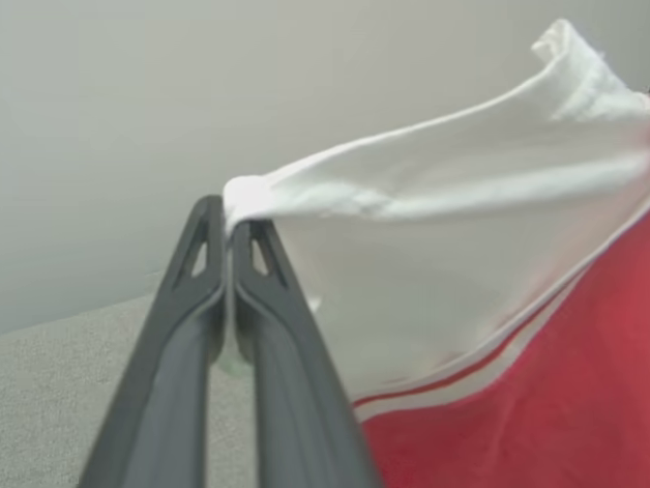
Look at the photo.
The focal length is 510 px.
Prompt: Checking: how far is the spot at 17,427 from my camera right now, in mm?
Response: 392 mm

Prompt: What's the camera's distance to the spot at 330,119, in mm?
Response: 710 mm

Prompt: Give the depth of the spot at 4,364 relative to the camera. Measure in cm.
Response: 44.7 cm

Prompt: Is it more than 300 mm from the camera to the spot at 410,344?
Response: no

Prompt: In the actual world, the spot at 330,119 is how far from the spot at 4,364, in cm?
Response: 50.2 cm

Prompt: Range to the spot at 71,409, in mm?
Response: 406 mm

